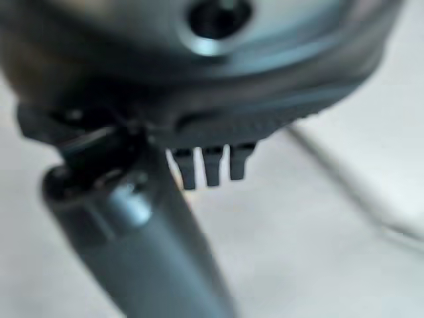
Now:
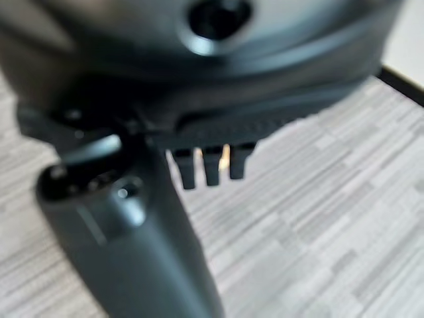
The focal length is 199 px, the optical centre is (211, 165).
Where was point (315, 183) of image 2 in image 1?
[223, 215]
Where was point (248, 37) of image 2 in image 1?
moved
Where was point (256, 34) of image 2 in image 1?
moved
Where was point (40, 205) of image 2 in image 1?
on the gripper
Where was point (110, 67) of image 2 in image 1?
on the gripper
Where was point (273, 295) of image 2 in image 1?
hidden
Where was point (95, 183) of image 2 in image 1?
on the gripper
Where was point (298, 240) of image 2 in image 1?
hidden
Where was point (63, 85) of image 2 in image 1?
on the gripper
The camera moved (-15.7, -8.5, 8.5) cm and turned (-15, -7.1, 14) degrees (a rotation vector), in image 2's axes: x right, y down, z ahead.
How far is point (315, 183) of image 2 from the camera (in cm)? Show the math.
In image 1: (223, 215)
Lens distortion: small
With the camera's turn undone = (223, 215) rotated by (15, 7.1, -14) degrees = (253, 155)
Parallax in x = 253 − 315 = -62 px
Pixels from centre = 253 − 211 = 42 px
Depth = (focal length × move right − pixels from centre × move ahead) / parallax = (199 × (-15.7) − 42 × 8.5) / (-62) = (-3124.3 − 357) / (-62) = -3481.3 / (-62) = 56.2 cm
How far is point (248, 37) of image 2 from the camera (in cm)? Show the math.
In image 1: it moved, so can't triangulate
Estimated depth ≈ 4.5 cm
